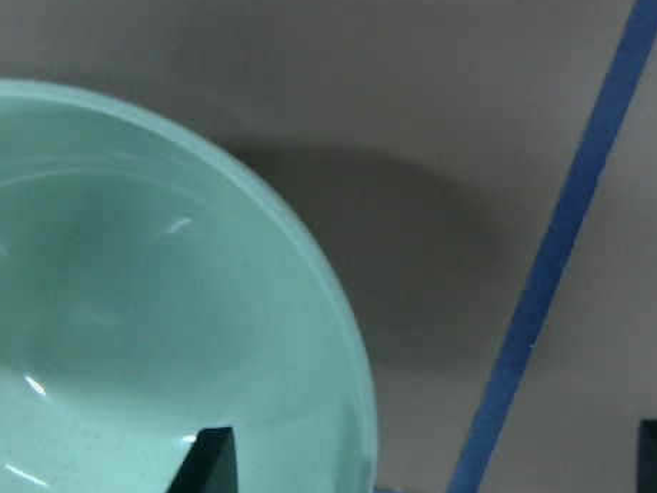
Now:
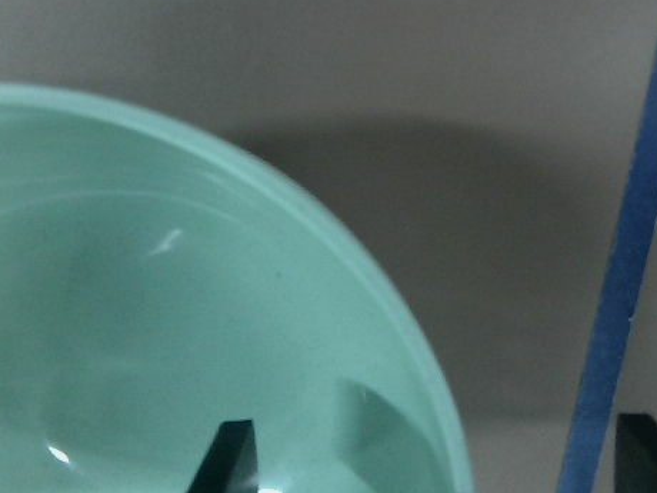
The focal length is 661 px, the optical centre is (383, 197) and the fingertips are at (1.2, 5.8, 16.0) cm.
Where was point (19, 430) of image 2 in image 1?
[1, 360]
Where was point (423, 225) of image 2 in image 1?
[374, 240]
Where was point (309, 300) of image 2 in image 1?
[267, 289]
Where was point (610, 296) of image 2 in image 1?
[518, 324]
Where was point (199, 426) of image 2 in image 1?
[156, 379]
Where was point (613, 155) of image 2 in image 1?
[539, 204]
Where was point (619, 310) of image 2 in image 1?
[523, 337]
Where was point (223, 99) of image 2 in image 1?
[226, 106]
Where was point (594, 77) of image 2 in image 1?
[535, 134]
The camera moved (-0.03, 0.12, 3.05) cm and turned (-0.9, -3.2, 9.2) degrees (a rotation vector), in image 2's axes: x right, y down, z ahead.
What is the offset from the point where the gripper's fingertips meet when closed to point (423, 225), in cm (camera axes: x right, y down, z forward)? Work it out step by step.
In image 1: (374, 240)
Lens distortion: small
Corrected for the turn = (374, 240) rotated by (0.9, 3.2, -9.2) degrees = (417, 228)
Parallax in x = 417 - 423 = -6 px, too small to triangulate
Depth ~ 17.2 cm
Right of the camera = (x - centre x) * depth / focal length = (423 - 383) * 17.2 / 661 = 1.0 cm
Down from the camera = (y - centre y) * depth / focal length = (225 - 197) * 17.2 / 661 = 0.7 cm
From the fingertips = (right, down, depth) - fingertips = (1.0, 0.7, 17.2) - (1.2, 5.8, 16.0) = (-0.2, -5.1, 1.2) cm
Would the fingertips close on that exact spot? no
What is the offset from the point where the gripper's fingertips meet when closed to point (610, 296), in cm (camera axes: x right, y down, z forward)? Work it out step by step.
In image 1: (518, 324)
Lens distortion: small
Corrected for the turn = (518, 324) rotated by (0.9, 3.2, -9.2) degrees = (574, 289)
Parallax in x = 574 - 610 = -36 px
Pixels from centre = 574 - 383 = 191 px
Depth = (focal length * move right - pixels from centre * move ahead) / parallax = (661 * (-0.03) - 191 * 3.05) / (-36) = (-19.83 - 582.55) / (-36) = -602.38 / (-36) = 16.7 cm
Right of the camera = (x - centre x) * depth / focal length = (610 - 383) * 16.7 / 661 = 5.7 cm
Down from the camera = (y - centre y) * depth / focal length = (296 - 197) * 16.7 / 661 = 2.5 cm
From the fingertips = (right, down, depth) - fingertips = (5.7, 2.5, 16.7) - (1.2, 5.8, 16.0) = (4.5, -3.3, 0.7) cm
Would the fingertips close on that exact spot? no
